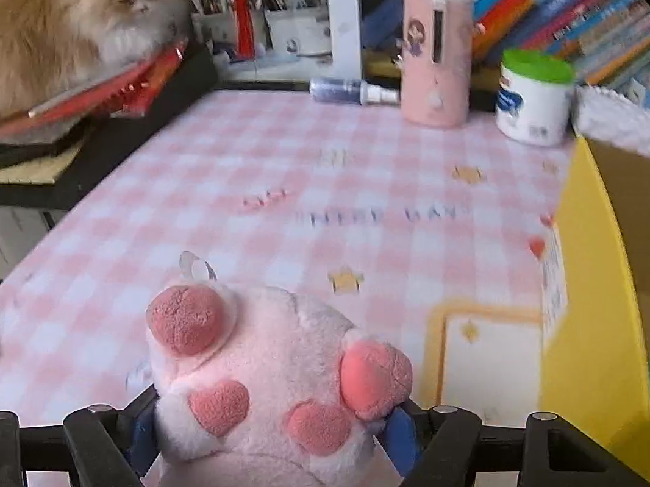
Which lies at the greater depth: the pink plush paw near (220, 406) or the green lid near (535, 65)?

The green lid

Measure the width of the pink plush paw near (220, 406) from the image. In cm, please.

1.3 cm

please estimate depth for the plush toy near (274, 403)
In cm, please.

10.5 cm

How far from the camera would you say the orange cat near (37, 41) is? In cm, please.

51.8 cm

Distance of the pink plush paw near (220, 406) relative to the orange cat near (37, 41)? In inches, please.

25.0 in

